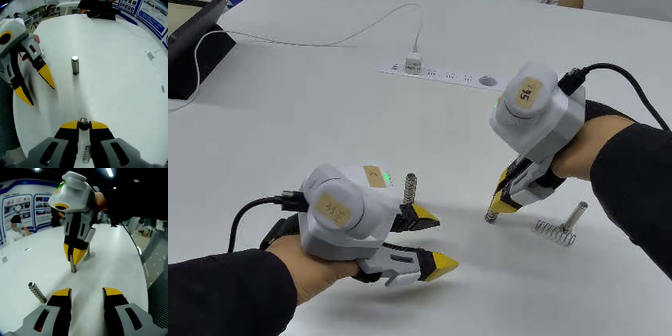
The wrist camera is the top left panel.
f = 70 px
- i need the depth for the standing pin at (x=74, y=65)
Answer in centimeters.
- 15 cm
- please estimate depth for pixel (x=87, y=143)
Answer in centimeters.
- 13 cm
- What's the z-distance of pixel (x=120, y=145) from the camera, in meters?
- 0.04 m
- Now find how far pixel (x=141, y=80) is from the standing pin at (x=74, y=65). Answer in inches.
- 9 in
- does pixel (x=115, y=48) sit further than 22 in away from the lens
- No
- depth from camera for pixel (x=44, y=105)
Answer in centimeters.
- 15 cm
